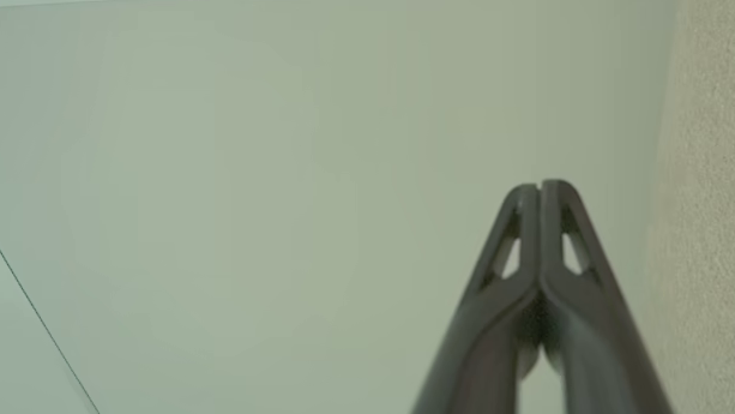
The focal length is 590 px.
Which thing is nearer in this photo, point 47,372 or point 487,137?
point 487,137

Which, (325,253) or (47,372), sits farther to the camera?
(47,372)

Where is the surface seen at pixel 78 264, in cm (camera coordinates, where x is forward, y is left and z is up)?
(99.8, 41.3, -8.2)

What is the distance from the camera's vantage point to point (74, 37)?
30.67 inches

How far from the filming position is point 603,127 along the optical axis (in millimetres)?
744

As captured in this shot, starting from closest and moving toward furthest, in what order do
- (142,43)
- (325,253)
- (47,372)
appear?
(142,43)
(325,253)
(47,372)

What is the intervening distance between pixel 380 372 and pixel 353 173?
1.324ft

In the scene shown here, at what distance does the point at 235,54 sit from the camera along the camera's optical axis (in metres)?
0.76

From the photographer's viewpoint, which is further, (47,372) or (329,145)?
(47,372)

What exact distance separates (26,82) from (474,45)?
0.55m

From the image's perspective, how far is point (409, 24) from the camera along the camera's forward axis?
70.7 cm

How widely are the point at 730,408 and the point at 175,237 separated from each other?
79.8cm

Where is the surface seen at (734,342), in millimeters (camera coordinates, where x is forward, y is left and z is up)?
(274, -187, -73)

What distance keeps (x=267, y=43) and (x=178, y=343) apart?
557mm

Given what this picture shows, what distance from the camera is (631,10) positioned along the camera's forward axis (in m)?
0.65

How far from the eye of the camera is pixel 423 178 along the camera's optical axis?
827 mm

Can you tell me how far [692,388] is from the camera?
35.1 cm

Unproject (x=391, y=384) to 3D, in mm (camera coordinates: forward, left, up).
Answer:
(1080, -47, -313)

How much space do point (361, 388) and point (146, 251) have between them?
0.42 metres

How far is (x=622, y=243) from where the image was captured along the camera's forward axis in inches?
33.46

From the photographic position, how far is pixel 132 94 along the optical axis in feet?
2.66

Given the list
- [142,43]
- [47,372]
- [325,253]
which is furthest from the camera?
[47,372]

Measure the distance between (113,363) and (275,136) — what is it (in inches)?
21.42
